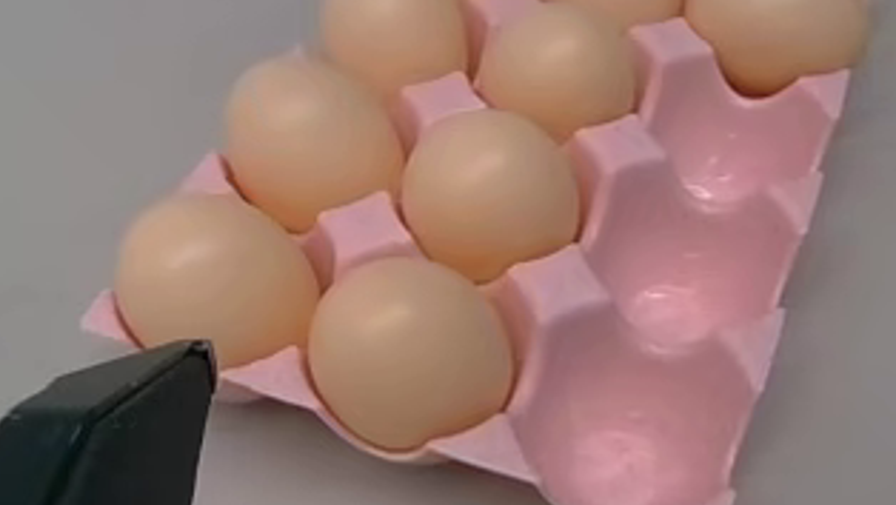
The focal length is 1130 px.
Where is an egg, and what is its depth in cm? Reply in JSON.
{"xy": [412, 369], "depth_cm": 21.0}
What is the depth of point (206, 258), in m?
0.22
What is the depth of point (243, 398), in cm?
23.2
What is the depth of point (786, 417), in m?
0.24
